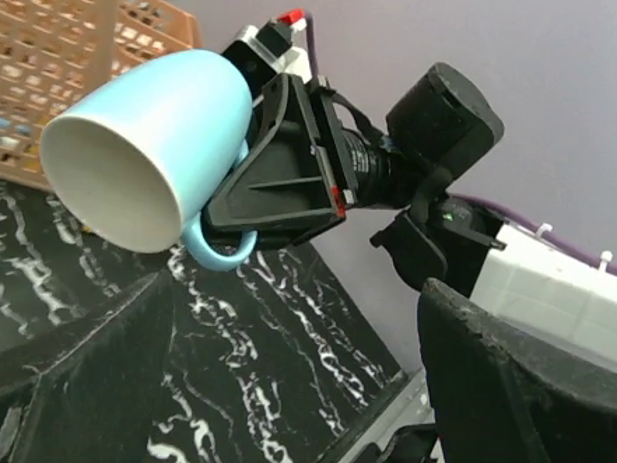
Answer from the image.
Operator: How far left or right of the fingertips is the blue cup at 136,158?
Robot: 7.7 cm left
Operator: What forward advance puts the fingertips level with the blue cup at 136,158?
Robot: 10.9 cm
